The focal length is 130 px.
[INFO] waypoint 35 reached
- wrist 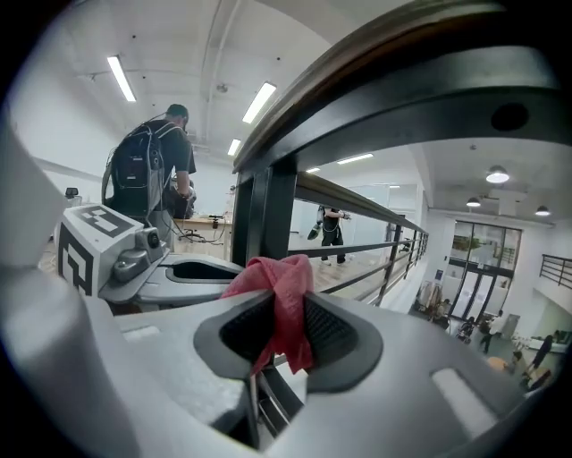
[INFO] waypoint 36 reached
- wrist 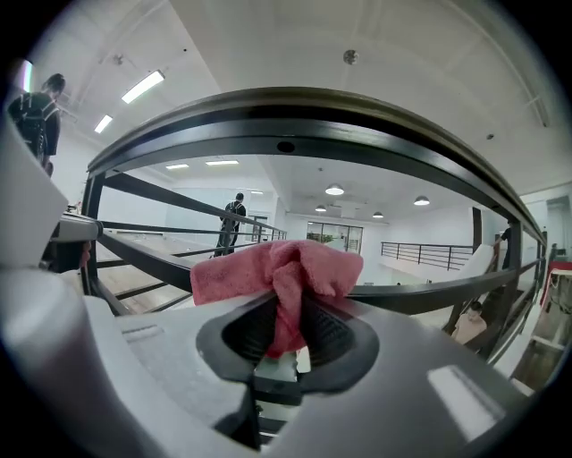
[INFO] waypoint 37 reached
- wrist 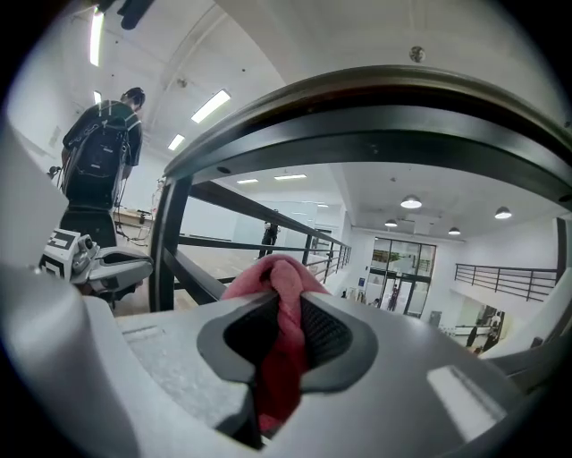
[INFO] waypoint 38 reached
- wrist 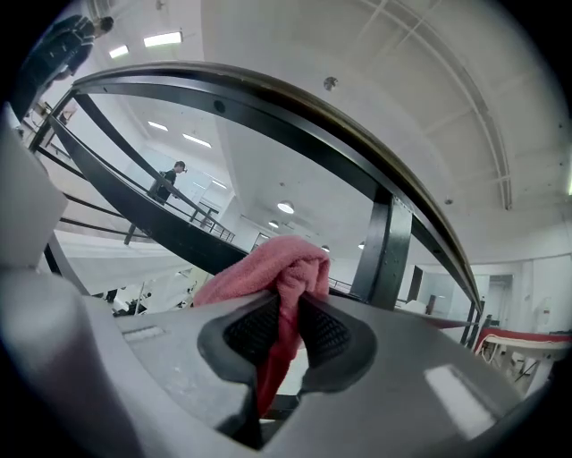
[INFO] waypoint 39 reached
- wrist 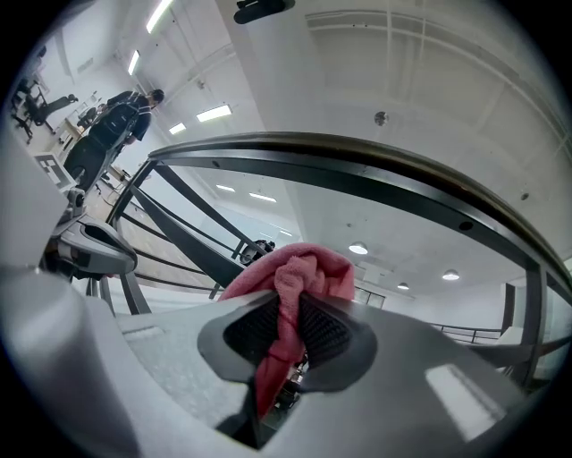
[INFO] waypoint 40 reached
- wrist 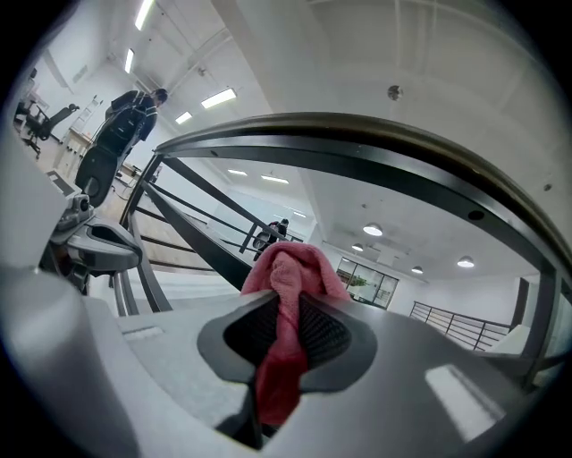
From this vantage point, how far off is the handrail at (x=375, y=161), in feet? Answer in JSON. {"value_ft": 0.4}
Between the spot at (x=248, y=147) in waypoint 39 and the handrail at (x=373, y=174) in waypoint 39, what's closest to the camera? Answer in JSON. {"value": "handrail at (x=373, y=174) in waypoint 39"}
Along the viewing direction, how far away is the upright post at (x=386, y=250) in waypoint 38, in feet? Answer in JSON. {"value_ft": 0.5}
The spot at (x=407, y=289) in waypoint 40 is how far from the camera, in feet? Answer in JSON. {"value_ft": 16.2}
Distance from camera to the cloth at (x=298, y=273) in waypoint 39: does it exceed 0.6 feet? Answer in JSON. {"value": false}
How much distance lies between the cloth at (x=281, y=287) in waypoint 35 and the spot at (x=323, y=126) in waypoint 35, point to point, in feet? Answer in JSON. {"value_ft": 0.4}
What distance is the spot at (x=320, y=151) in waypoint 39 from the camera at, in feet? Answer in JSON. {"value_ft": 0.6}
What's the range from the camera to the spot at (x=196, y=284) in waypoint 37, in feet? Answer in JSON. {"value_ft": 0.5}
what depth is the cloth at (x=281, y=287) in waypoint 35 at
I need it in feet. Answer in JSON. {"value_ft": 0.3}
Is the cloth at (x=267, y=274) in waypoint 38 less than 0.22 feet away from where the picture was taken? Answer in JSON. {"value": false}
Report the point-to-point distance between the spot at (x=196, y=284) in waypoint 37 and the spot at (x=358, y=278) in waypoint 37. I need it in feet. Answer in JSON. {"value_ft": 23.4}
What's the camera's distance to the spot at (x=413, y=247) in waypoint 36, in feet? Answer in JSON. {"value_ft": 14.4}
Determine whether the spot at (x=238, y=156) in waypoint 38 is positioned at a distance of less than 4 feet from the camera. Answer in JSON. {"value": false}
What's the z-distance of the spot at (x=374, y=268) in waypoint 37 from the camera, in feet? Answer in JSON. {"value_ft": 18.9}
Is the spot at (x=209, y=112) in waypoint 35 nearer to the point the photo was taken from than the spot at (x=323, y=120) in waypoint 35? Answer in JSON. {"value": false}
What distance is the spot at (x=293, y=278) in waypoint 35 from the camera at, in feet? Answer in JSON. {"value_ft": 0.3}
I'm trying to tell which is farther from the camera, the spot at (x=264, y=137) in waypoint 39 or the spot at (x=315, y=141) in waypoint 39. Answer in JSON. {"value": "spot at (x=264, y=137) in waypoint 39"}
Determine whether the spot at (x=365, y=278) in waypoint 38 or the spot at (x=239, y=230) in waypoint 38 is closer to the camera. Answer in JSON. {"value": "spot at (x=365, y=278) in waypoint 38"}
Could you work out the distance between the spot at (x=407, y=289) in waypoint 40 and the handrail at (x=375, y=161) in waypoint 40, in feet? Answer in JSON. {"value_ft": 26.5}
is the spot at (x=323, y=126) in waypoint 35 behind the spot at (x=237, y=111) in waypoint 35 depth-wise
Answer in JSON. {"value": false}
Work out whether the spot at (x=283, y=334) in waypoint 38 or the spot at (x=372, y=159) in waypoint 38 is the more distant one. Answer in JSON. {"value": "spot at (x=372, y=159) in waypoint 38"}
